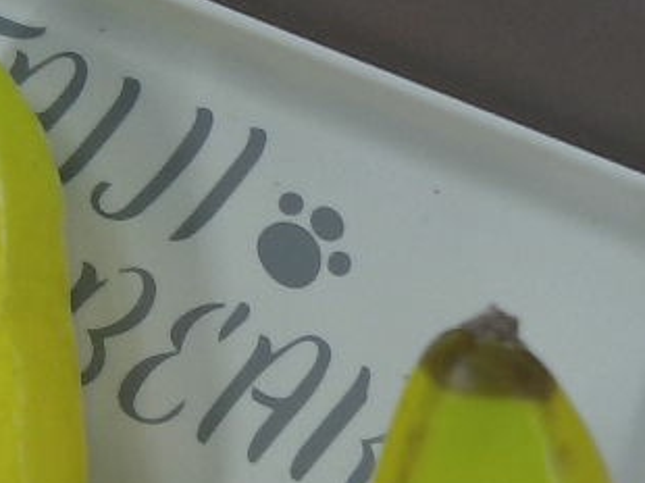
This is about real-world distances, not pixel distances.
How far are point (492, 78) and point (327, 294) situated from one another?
5.8cm

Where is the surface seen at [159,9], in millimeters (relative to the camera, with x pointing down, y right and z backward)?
(-48, -34, -202)

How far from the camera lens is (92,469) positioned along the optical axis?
20.6 cm

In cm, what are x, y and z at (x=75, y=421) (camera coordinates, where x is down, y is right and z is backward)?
(3.4, -4.6, -18.9)

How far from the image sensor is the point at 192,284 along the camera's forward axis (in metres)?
0.20

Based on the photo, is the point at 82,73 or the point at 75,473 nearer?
the point at 75,473

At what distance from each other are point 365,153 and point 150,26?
0.05 metres

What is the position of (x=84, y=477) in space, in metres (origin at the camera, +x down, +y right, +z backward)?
(0.045, -0.045, -0.192)

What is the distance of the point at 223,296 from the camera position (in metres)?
0.20

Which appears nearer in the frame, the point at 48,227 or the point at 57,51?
the point at 48,227

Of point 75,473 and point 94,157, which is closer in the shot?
point 75,473

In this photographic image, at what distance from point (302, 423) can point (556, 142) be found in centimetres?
7.8

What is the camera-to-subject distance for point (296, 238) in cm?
20.4

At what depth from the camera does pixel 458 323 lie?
0.655 ft

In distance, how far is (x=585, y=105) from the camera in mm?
201

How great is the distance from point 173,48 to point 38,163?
3.8 centimetres

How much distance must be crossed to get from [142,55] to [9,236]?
0.05 metres

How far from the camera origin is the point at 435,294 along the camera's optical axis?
201 mm

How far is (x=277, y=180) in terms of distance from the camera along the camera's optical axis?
0.20 meters

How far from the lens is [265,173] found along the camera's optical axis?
0.20m

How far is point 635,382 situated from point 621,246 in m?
0.03
